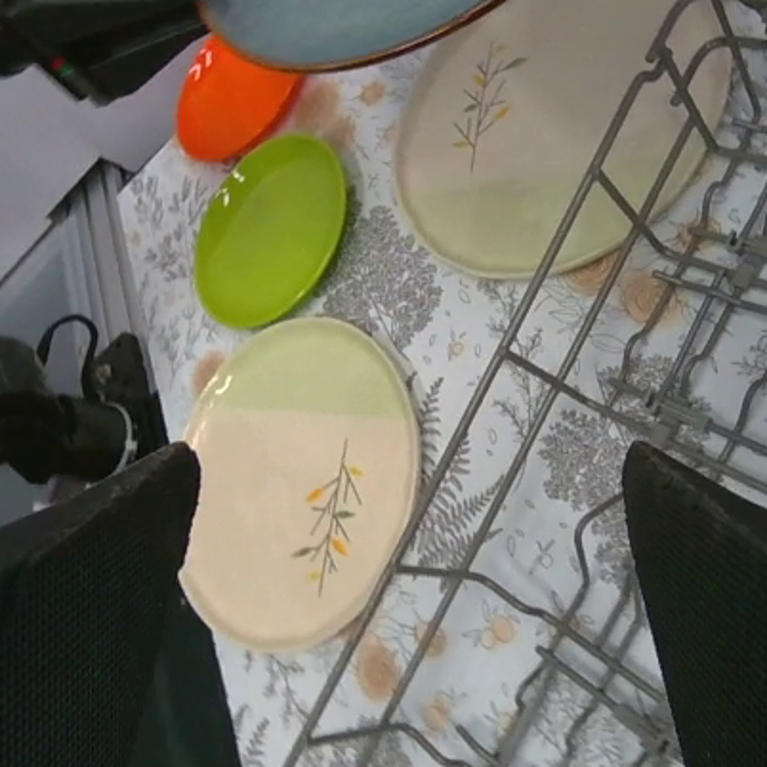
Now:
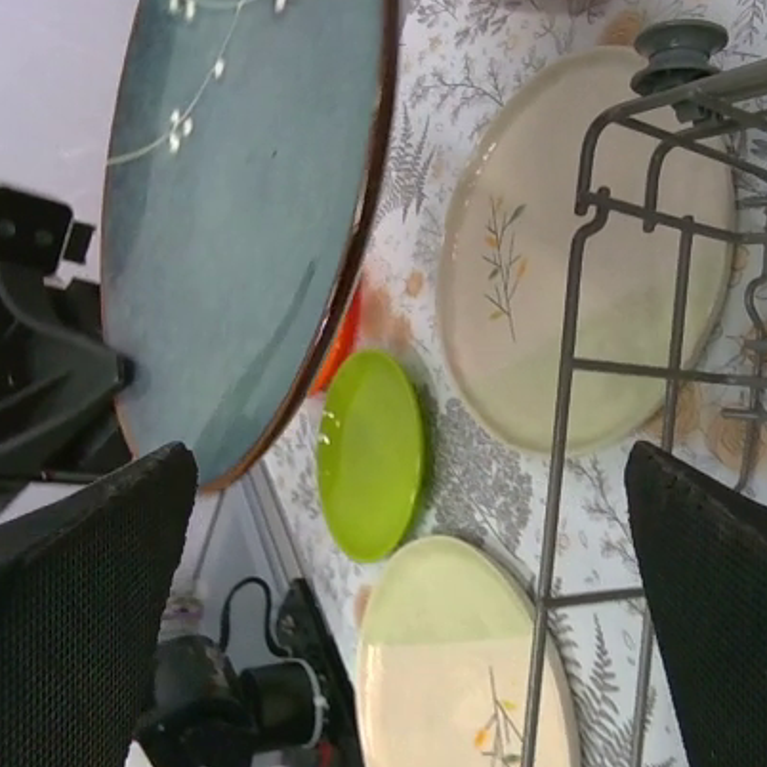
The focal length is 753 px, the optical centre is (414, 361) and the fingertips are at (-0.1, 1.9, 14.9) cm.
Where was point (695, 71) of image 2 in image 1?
out of view
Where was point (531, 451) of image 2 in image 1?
[454, 267]
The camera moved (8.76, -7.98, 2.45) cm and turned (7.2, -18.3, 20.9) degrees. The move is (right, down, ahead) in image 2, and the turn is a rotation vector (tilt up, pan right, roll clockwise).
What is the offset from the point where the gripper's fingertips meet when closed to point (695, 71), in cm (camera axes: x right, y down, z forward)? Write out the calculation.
Match in image 1: out of view, so can't triangulate
Depth by eye ≈ 22.7 cm
Right of the camera = (x - centre x) · depth / focal length = (695 - 414) · 22.7 / 753 = 8.5 cm
Down from the camera = (y - centre y) · depth / focal length = (71 - 361) · 22.7 / 753 = -8.7 cm
Offset = (right, down, depth) - fingertips = (8.5, -8.7, 22.7) - (-0.1, 1.9, 14.9) = (8.6, -10.6, 7.8) cm
Is that point where the fingertips would close? no
